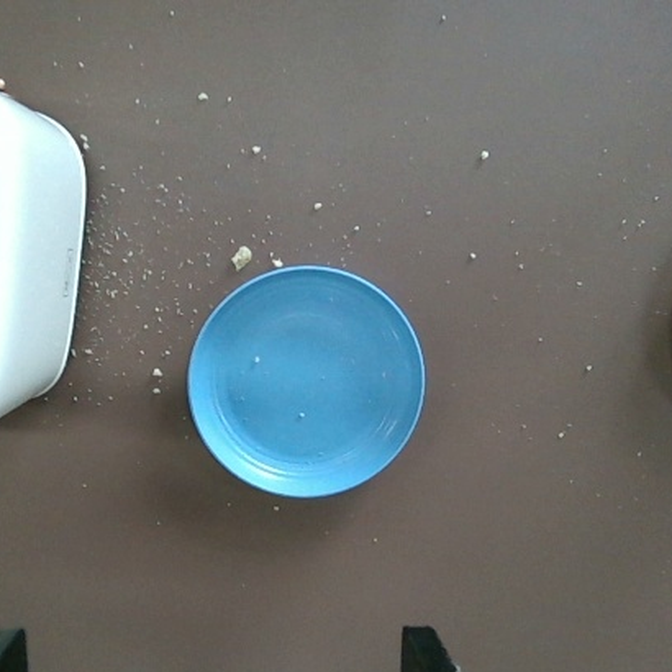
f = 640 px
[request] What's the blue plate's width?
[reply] 19.6 cm
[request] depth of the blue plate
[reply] 54.5 cm
